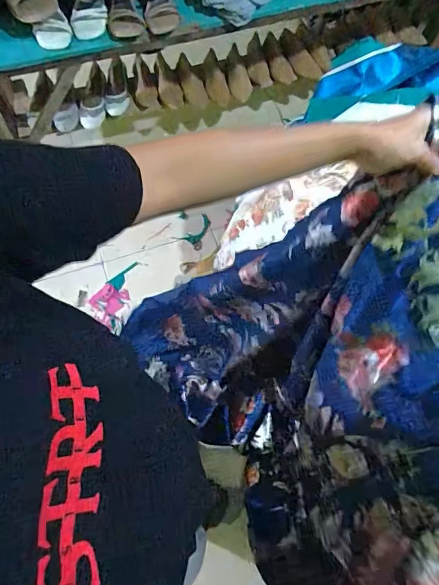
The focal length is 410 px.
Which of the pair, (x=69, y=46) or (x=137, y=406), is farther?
(x=137, y=406)

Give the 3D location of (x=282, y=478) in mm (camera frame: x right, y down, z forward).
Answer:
(164, 484, 1154)

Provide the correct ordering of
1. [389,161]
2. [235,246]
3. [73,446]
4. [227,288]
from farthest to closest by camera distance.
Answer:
[235,246] → [227,288] → [389,161] → [73,446]

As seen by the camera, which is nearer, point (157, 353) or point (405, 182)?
point (405, 182)

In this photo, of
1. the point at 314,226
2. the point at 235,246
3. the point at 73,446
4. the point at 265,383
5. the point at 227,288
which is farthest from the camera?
the point at 265,383

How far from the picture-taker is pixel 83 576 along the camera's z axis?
210 millimetres

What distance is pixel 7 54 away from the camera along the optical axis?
2.956 ft

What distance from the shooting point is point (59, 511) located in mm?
208

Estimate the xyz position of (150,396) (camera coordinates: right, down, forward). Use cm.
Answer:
(-21.6, 31.1, 130.4)

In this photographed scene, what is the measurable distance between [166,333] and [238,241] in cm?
38.8

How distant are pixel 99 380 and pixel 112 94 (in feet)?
3.029

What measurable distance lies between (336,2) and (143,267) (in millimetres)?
981

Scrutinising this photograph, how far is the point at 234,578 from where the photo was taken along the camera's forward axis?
45.60 inches

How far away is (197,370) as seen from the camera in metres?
1.278

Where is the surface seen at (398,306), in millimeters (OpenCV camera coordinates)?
(213, 13, 506)

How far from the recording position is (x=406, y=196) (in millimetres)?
464

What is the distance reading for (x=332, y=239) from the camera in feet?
1.807

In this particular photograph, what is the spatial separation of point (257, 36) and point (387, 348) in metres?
1.294

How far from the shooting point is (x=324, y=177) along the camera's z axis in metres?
0.838

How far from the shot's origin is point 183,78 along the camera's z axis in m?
1.415

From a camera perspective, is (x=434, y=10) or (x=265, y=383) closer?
(x=265, y=383)

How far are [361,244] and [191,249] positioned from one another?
958mm

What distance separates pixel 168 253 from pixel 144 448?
2.049 feet
